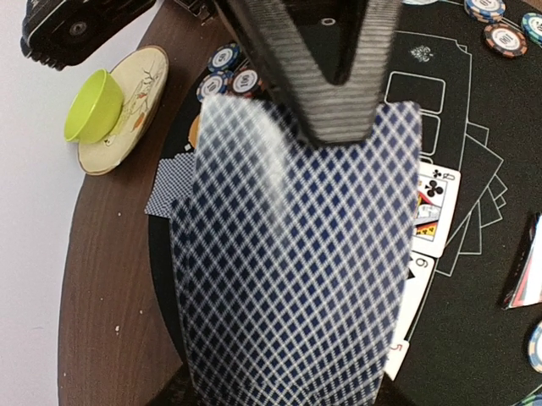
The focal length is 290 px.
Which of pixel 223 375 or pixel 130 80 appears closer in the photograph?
pixel 223 375

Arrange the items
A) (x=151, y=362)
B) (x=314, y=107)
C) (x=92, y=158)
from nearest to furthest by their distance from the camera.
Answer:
(x=314, y=107) → (x=151, y=362) → (x=92, y=158)

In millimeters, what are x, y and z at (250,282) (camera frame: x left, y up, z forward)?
(7, -17, 66)

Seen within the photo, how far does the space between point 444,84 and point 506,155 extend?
0.241ft

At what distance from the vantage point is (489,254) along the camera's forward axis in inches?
5.95

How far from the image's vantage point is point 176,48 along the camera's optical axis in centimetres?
34.2

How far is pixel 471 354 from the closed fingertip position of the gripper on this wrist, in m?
0.14

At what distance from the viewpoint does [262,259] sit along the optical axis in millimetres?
65

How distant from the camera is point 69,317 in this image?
33.5 cm

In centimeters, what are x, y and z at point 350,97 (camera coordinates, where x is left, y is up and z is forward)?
(-1.7, 2.7, 6.2)

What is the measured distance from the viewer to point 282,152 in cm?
6.6

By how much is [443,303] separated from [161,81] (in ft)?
1.19

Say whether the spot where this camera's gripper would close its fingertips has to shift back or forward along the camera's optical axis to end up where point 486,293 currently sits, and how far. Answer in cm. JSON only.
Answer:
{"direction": "forward", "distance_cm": 5.4}

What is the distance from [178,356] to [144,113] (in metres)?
0.28

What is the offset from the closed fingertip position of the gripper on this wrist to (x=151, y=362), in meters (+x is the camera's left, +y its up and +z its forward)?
(0.134, -0.105, 0.157)

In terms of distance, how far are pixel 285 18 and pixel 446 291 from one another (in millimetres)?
178

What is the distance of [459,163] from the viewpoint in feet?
0.56

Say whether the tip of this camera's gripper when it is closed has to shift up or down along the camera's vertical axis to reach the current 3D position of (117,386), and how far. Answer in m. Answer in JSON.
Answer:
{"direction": "down", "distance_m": 0.162}

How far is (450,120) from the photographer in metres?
0.18

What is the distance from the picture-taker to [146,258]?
0.28 meters

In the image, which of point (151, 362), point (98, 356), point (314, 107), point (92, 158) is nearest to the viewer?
point (314, 107)

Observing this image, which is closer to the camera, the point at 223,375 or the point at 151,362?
the point at 223,375

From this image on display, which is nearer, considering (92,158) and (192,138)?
(192,138)

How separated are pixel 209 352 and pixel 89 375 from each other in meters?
0.39

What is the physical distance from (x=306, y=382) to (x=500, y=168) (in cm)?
19.0

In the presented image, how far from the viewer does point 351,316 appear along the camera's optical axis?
0.06 metres

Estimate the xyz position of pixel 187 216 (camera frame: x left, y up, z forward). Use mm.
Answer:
(23, -1, 69)
